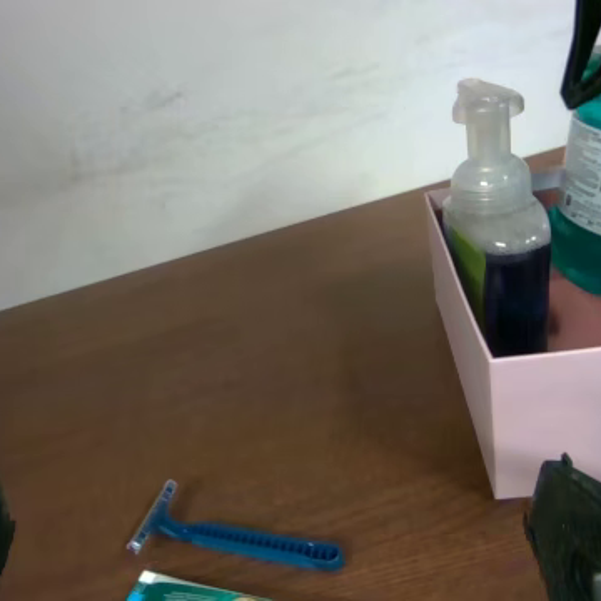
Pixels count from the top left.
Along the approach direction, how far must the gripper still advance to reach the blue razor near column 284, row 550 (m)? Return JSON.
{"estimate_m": 0.120}
